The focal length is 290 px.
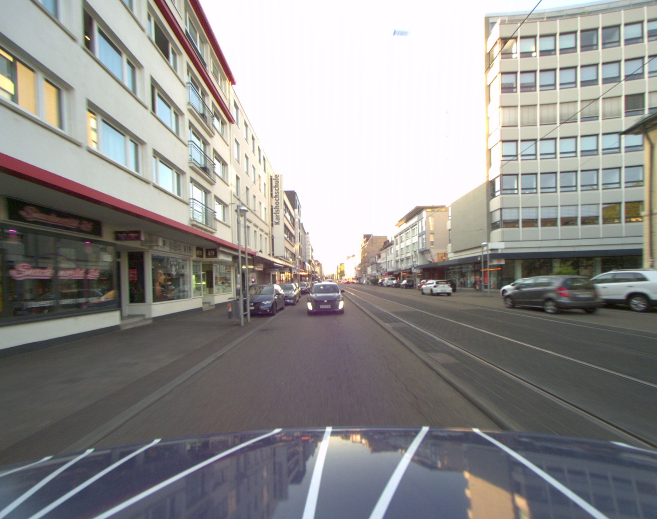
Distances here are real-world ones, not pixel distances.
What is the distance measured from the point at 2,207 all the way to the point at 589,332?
14.1m

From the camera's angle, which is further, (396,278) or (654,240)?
(396,278)

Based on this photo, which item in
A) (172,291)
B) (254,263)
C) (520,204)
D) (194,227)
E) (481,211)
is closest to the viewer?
(172,291)

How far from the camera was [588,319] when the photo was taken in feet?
34.1

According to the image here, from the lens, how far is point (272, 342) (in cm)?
790

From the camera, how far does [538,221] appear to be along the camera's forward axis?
2762cm

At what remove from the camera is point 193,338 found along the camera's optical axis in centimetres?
856

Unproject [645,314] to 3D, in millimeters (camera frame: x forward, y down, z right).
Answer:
(10968, 2187, 12390)

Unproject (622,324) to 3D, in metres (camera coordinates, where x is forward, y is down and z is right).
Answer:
(9.35, 2.19, 9.83)

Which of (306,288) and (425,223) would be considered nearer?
(306,288)

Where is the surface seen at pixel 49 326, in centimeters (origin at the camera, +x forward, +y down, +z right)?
(665, 159, -660)

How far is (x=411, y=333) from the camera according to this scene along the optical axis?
26.6 ft

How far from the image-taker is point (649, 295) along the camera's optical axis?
10807 mm

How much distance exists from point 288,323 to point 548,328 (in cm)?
859

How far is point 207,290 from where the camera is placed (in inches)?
658

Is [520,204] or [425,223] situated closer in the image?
[520,204]

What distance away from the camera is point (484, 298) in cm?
2189

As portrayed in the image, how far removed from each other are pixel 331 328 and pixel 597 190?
31667 mm

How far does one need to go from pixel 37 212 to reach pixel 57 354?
3.30m

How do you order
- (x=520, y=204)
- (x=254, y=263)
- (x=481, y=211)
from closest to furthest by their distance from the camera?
(x=254, y=263) → (x=520, y=204) → (x=481, y=211)

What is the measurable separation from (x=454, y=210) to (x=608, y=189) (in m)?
14.1

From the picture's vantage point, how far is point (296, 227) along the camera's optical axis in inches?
2387

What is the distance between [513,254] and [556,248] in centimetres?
510
